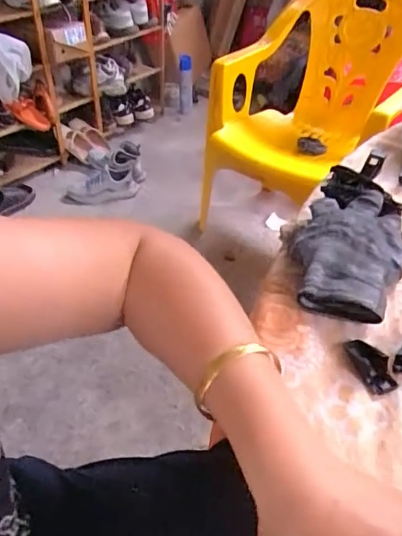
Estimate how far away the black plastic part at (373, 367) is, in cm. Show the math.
Edge pixels: (356, 339), (388, 393)
Real size ≈ 4.4 cm
Apparent size = √((388 − 356)² + (393 − 339)²) = 63 px
Focal length ≈ 460 px
Distance = focal length × real size / apparent size = 460 × 4.4 / 63 = 32.1 cm
